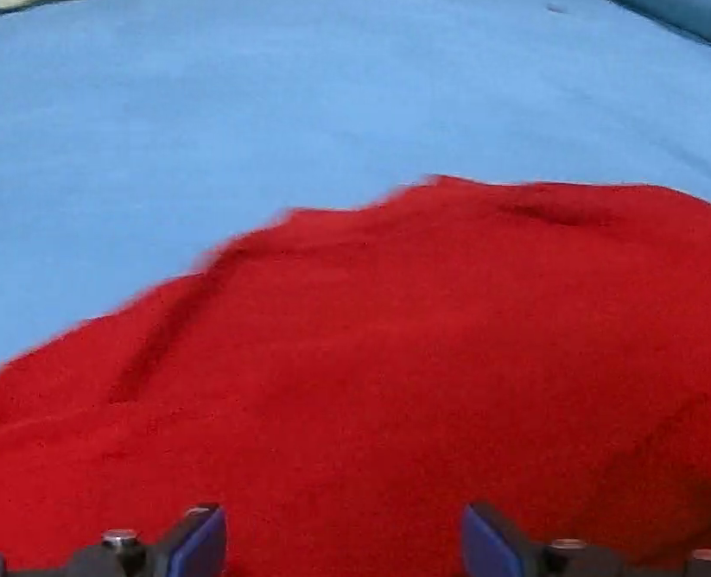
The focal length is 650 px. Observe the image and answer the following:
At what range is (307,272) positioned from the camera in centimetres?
28.8

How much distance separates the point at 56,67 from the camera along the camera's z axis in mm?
548

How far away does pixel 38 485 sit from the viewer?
0.639ft

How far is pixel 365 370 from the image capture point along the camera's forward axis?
240 mm

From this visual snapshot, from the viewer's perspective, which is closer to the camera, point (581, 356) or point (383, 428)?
point (383, 428)

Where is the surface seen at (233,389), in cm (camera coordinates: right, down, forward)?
(-4.5, 3.7, 23.3)

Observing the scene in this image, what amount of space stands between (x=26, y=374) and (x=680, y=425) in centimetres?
26.1

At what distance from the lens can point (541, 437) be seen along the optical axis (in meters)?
0.215

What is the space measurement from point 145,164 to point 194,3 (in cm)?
43.5

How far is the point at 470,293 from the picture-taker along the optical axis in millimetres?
278

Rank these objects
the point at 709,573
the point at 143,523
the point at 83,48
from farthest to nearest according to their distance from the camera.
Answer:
the point at 83,48, the point at 143,523, the point at 709,573

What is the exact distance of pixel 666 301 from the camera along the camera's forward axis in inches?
10.86

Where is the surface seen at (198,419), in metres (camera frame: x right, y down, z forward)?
(-0.056, 0.046, 0.221)

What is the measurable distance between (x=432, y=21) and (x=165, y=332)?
1.665 feet

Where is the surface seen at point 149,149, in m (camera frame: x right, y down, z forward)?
(-0.133, -0.093, 0.396)

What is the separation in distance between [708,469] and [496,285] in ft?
0.403

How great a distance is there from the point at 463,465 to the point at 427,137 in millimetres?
252

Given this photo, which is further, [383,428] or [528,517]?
[383,428]

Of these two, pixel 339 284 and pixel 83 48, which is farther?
pixel 83 48

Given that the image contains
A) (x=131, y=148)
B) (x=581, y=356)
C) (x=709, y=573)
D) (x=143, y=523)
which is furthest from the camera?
(x=131, y=148)

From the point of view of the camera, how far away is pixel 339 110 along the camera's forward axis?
439mm

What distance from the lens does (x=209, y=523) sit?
12.4 cm

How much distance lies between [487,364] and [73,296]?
0.188 metres
